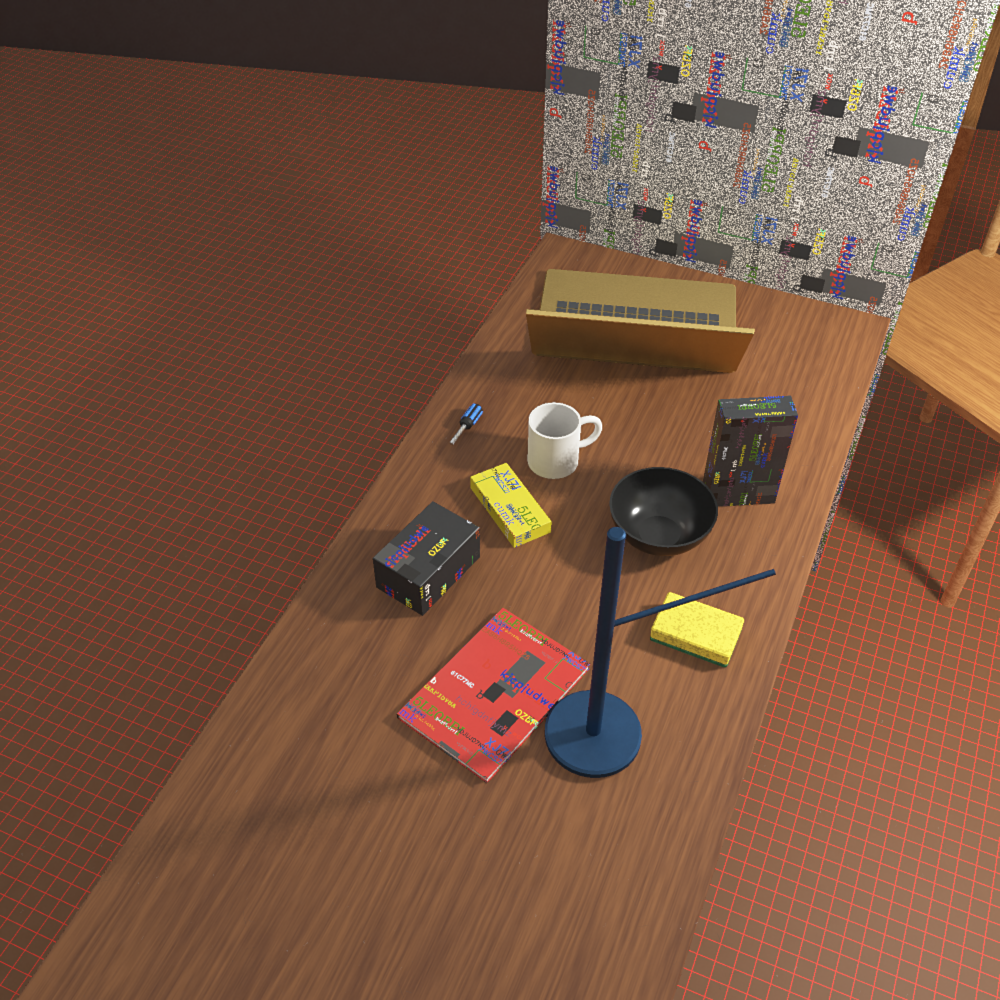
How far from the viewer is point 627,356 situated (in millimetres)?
1793

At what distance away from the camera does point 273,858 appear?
1.27 metres

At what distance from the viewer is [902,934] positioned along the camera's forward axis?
1880mm

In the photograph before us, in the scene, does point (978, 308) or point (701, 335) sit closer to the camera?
point (701, 335)

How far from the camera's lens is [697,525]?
62.24 inches

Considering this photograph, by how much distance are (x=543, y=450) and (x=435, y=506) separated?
0.18 metres

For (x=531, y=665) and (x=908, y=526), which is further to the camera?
(x=908, y=526)

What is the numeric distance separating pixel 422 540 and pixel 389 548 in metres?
0.04

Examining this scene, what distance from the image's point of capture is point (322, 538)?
2.44 m

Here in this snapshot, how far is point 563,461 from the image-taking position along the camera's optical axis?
1638 mm

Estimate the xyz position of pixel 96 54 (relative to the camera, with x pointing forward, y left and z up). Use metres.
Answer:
(3.857, 1.333, 1.472)

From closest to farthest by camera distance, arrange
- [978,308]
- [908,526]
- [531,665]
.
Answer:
[531,665] → [978,308] → [908,526]

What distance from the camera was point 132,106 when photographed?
363.1 cm

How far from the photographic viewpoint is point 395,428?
266.6 centimetres

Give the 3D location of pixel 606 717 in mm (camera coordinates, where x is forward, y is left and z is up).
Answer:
(1380, -126, -257)

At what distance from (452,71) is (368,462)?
1.69 metres

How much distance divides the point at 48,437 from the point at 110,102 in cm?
150.3
